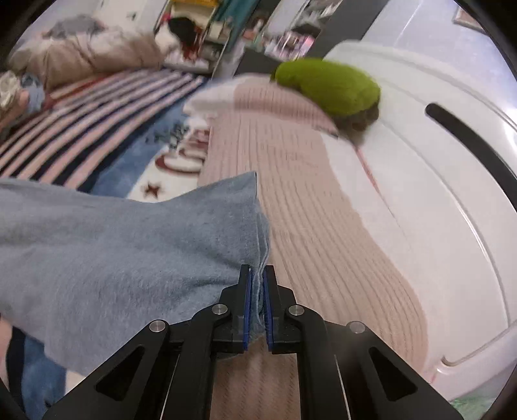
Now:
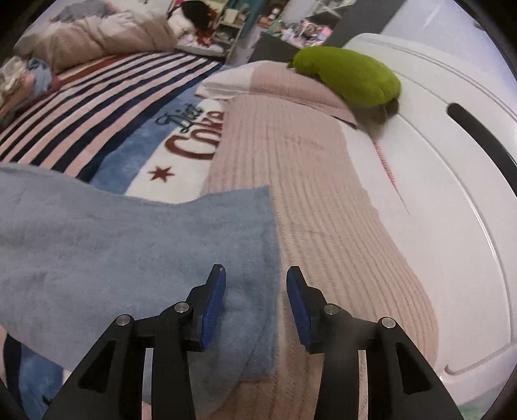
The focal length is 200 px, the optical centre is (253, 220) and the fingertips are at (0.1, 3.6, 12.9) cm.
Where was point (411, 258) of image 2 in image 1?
[395, 258]
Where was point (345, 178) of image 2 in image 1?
[326, 185]
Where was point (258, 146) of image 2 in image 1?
[242, 159]
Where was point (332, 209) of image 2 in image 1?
[313, 214]
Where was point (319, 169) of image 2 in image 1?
[300, 178]
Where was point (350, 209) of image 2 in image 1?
[330, 214]
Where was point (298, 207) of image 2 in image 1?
[279, 214]
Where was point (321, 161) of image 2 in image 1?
[302, 170]
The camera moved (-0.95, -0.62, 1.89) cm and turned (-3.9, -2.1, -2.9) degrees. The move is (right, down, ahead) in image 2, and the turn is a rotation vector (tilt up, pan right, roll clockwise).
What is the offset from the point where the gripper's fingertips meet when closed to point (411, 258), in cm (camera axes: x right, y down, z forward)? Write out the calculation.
Match in image 1: (395, 258)
Lens distortion: too large to triangulate
Depth ≈ 22.2 cm
Right of the camera ≈ 23.4 cm
Down from the camera ≈ 5.7 cm
Offset = (right, down, depth) − fingertips = (23.4, 5.7, 22.2) − (0.1, 3.6, 12.9) = (23.3, 2.1, 9.3) cm
Would the fingertips close on that exact spot? no
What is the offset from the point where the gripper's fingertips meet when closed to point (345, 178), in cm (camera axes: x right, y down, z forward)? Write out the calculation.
Match in image 1: (326, 185)
Lens distortion: small
With the camera's turn undone = (326, 185) rotated by (3.9, 2.1, 2.9) degrees = (338, 174)
Disparity in x = 338 − 345 = -7 px, too small to triangulate
Depth ≈ 30.6 cm
Right of the camera ≈ 15.5 cm
Down from the camera ≈ -7.1 cm
Offset = (right, down, depth) − fingertips = (15.5, -7.1, 30.6) − (0.1, 3.6, 12.9) = (15.4, -10.7, 17.7) cm
Would the fingertips close on that exact spot? no
